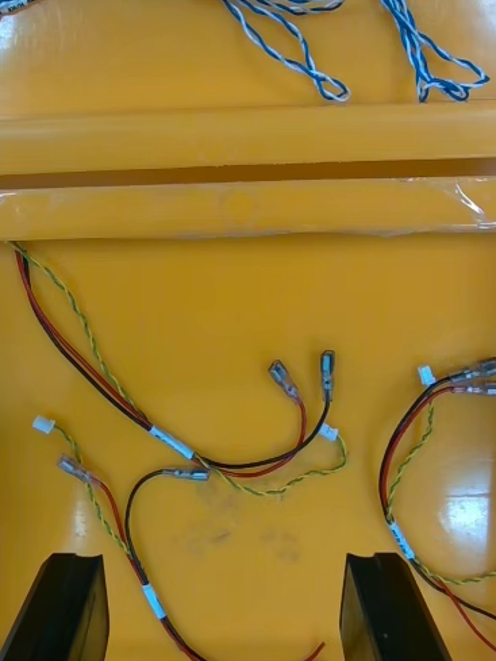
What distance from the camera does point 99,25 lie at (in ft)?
0.634

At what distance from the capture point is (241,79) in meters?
0.201

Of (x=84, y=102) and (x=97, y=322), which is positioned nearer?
(x=84, y=102)

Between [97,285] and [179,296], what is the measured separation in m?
0.035

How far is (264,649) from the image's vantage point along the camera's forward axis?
29.4 cm

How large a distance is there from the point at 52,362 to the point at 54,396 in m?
0.017

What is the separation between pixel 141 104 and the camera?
20.3 cm

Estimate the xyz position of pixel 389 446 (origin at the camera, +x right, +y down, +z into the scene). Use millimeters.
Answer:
(66, 54, 252)

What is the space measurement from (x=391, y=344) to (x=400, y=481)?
0.071m

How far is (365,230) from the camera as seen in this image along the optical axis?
0.521ft

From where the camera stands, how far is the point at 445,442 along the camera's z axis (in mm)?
254

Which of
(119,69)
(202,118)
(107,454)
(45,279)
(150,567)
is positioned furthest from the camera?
(150,567)

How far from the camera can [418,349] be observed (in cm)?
23.9

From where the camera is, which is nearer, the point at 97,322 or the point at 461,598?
the point at 97,322

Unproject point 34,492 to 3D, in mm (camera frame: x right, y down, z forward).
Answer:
(-105, 79, 259)

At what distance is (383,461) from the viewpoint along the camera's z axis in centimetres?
25.3

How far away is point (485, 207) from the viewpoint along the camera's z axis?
6.17 inches

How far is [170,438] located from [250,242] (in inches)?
3.83

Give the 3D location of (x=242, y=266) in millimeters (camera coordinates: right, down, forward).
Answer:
(-2, -27, 225)

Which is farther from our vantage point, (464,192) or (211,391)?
(211,391)

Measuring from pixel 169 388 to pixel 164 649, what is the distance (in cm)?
15.6

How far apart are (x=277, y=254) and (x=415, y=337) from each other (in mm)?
71

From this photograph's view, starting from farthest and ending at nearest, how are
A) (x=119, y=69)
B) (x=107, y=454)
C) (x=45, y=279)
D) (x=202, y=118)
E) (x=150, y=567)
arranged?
(x=150, y=567) → (x=107, y=454) → (x=45, y=279) → (x=119, y=69) → (x=202, y=118)
